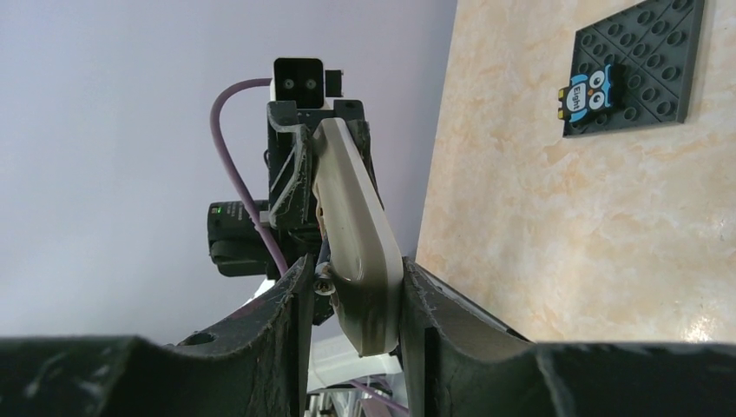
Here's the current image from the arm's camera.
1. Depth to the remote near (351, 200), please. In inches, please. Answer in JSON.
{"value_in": 6}
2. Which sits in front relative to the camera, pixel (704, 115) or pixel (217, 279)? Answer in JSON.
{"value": "pixel (704, 115)"}
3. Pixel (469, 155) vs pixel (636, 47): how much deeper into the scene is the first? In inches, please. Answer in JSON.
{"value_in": 11}
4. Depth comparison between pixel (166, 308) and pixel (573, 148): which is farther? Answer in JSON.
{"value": "pixel (166, 308)"}
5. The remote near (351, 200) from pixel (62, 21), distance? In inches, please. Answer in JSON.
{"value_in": 29}
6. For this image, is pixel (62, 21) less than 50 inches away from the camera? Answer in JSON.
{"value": true}
